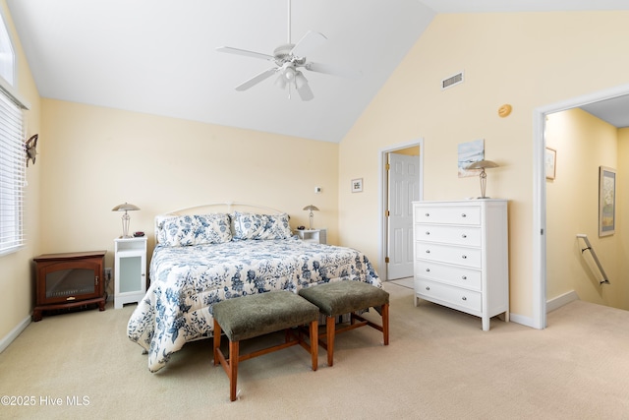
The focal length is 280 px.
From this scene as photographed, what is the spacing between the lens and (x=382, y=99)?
4.49 m

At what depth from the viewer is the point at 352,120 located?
198 inches

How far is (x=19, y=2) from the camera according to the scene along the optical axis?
2512 millimetres

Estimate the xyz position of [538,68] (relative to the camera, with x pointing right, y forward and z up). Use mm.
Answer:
(2176, 2764, 1377)

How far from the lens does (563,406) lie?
5.49 ft

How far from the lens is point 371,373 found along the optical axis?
2.02 m

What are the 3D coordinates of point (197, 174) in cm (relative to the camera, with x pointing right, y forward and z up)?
(-174, 421, 52)

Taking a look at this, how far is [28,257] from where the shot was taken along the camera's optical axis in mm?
2924

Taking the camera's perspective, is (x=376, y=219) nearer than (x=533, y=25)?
No

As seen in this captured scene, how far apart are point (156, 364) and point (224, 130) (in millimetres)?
3401

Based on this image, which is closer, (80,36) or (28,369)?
(28,369)

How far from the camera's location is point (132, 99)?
363cm

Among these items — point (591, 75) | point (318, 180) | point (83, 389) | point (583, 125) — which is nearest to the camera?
point (83, 389)

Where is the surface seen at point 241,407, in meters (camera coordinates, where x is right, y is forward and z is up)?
(-0.43, 1.68, -1.17)

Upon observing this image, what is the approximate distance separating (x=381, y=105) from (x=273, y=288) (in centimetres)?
343

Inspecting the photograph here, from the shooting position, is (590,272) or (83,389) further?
(590,272)

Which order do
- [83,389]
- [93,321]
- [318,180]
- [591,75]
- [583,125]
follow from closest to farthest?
[83,389] < [591,75] < [93,321] < [583,125] < [318,180]

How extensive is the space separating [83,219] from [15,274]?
1.06 metres

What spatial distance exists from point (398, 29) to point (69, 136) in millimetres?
4306

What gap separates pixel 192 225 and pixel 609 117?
582 cm

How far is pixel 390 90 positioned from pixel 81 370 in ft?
15.4

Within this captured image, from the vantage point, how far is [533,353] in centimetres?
229

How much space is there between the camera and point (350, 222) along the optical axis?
5.21 meters
